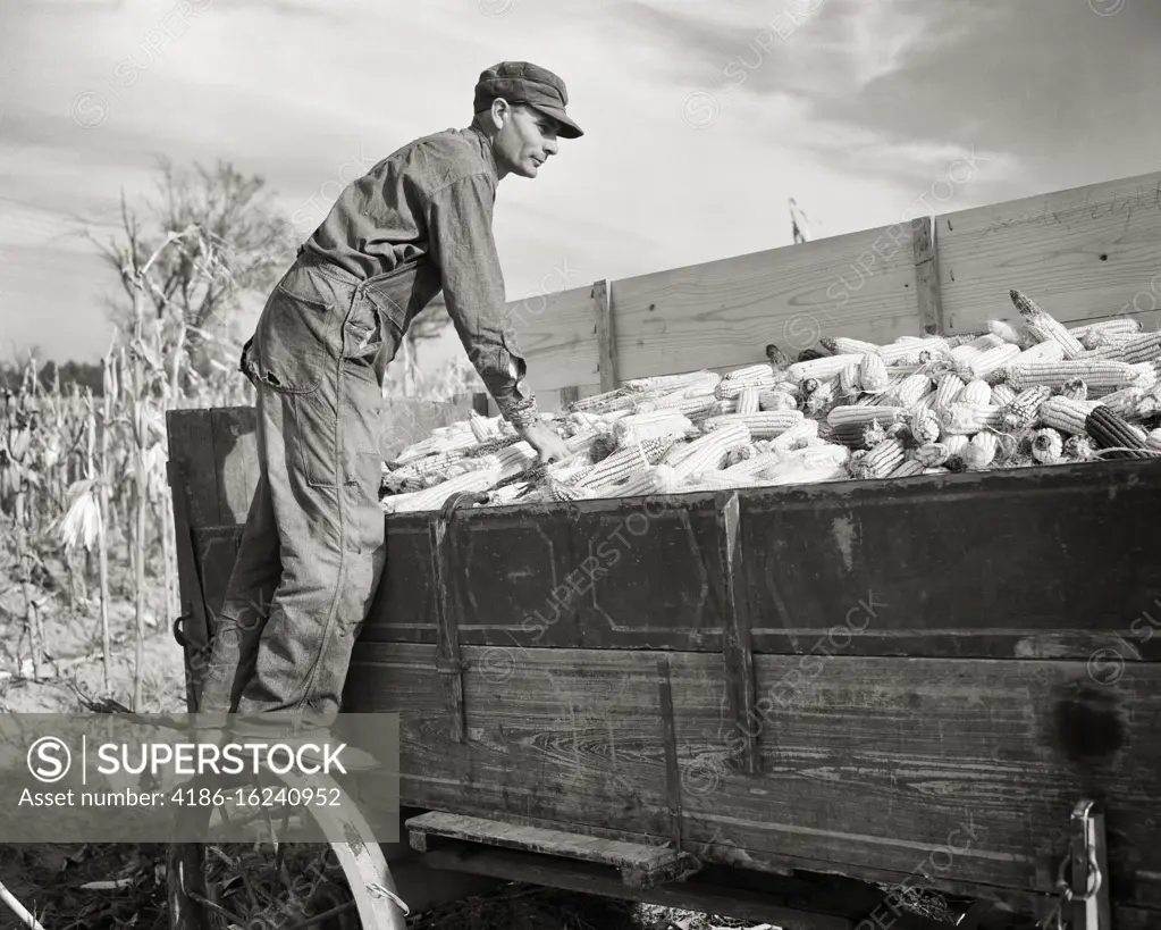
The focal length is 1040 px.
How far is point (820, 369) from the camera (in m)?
3.63
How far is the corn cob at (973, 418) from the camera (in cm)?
289.8
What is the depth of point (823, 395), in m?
3.45
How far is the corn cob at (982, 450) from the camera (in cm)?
276.0
